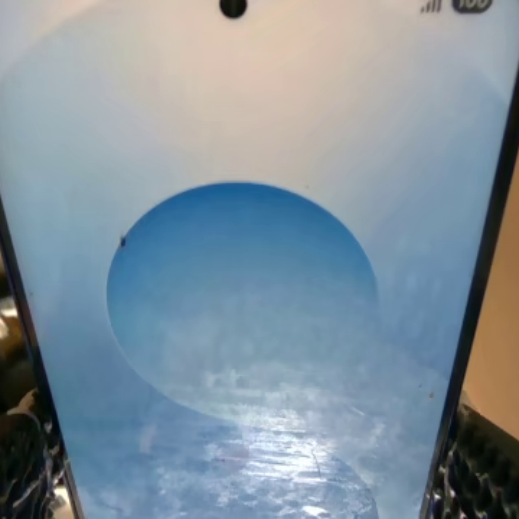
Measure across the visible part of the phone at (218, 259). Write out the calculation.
Actual size ≈ 8.0 cm
Opposite edges: (5, 259), (490, 259)
Size in pixels = 490 - 5 = 485 px
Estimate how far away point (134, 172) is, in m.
0.072
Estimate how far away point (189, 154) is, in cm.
7.0
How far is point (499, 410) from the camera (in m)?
0.875
